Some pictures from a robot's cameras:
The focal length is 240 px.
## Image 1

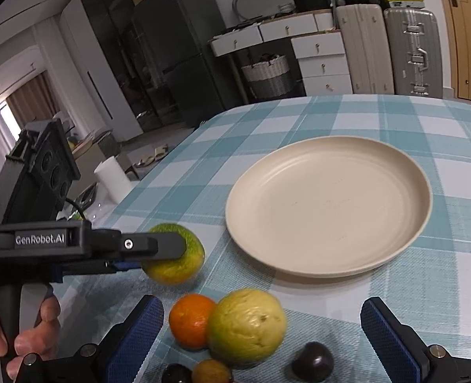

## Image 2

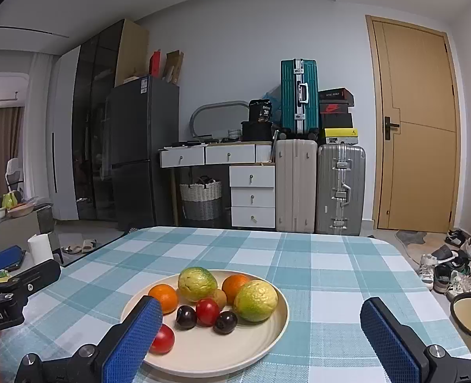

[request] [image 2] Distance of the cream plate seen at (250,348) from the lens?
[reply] 8.4 in
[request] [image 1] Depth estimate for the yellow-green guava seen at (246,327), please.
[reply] 4.7 in
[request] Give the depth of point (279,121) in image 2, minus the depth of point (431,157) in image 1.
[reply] 70.6 in
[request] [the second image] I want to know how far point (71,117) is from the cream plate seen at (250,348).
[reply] 137.7 in
